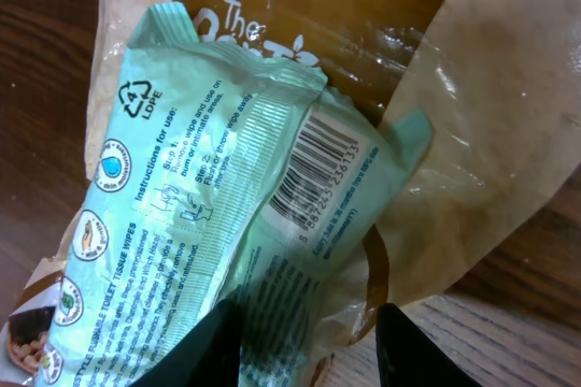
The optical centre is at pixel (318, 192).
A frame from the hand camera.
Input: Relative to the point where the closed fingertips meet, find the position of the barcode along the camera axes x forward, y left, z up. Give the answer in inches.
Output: -0.8, -0.1, 1.7
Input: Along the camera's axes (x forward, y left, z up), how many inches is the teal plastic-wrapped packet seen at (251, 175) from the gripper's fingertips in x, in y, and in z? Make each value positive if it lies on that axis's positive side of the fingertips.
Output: -0.8, 0.6, 1.5
